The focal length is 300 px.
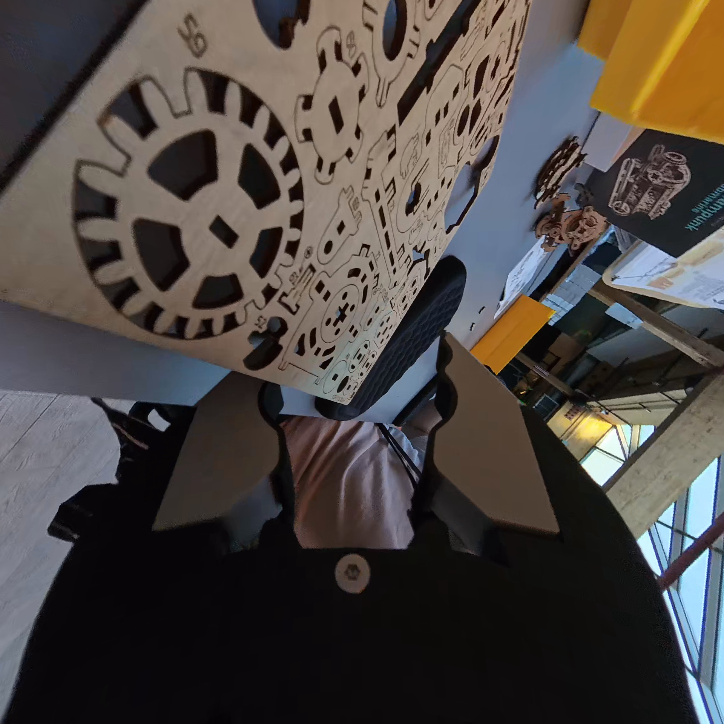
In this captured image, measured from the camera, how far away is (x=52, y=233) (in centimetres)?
4.3

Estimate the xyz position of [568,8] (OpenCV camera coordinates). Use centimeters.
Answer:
(10.0, -17.2, 14.7)

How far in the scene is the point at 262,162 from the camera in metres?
0.06

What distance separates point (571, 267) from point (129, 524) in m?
3.26

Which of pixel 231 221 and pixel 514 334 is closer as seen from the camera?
pixel 231 221

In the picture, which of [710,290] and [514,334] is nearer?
[710,290]

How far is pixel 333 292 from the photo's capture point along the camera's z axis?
98mm

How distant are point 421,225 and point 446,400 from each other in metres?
0.08

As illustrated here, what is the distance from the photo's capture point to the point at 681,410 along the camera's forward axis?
393.3 centimetres

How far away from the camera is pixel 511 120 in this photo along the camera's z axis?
179mm

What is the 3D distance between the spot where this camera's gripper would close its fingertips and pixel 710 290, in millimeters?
850

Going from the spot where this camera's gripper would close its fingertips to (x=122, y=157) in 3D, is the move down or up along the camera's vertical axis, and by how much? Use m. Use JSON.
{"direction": "up", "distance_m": 0.017}

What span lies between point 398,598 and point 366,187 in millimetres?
92

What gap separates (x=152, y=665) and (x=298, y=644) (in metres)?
0.02

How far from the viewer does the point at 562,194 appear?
37.4cm

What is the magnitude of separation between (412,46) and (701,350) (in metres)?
5.88

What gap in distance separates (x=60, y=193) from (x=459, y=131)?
0.12 m

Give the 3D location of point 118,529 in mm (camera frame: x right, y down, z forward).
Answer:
(-48, 33, 60)

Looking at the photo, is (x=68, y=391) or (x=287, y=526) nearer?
(x=287, y=526)

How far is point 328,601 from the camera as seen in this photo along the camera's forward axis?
0.05m

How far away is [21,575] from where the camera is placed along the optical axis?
3.881 feet

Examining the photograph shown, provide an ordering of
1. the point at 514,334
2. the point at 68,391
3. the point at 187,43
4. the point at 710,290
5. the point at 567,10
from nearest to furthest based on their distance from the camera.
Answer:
the point at 187,43, the point at 68,391, the point at 567,10, the point at 710,290, the point at 514,334

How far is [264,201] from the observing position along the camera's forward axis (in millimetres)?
68

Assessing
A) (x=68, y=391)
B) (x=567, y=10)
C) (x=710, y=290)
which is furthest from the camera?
(x=710, y=290)

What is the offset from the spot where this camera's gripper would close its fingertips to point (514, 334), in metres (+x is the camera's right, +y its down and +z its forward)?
(0.446, -0.065, 0.734)

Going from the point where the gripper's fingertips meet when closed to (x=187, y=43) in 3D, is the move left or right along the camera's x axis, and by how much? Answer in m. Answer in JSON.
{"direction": "left", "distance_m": 0.025}

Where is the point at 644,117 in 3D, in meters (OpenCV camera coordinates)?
(0.149, -0.129, 0.160)
